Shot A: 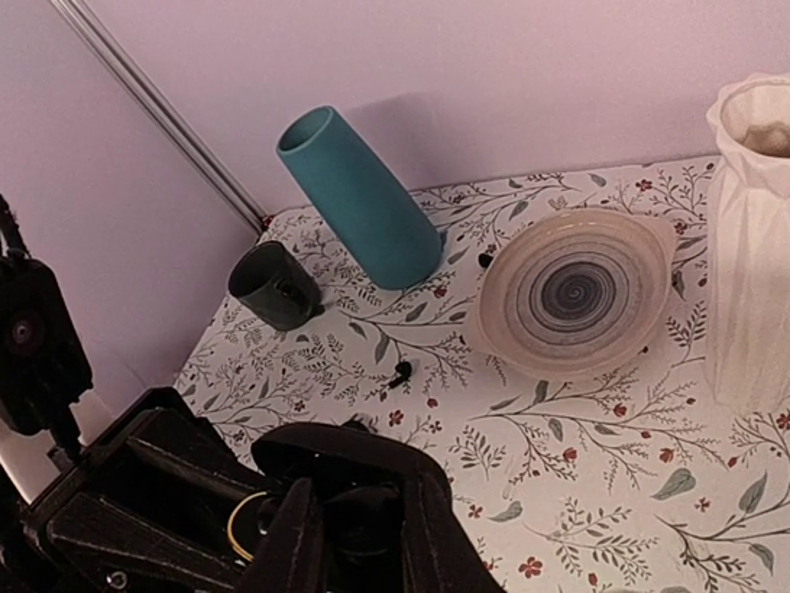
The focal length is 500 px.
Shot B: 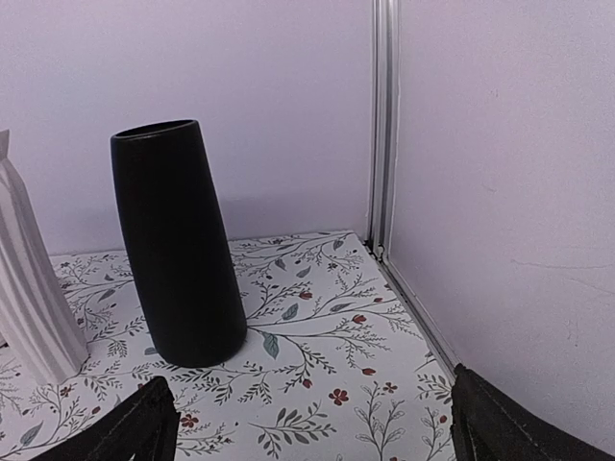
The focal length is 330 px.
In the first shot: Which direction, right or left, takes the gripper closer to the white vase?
right
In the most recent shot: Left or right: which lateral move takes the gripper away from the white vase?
right
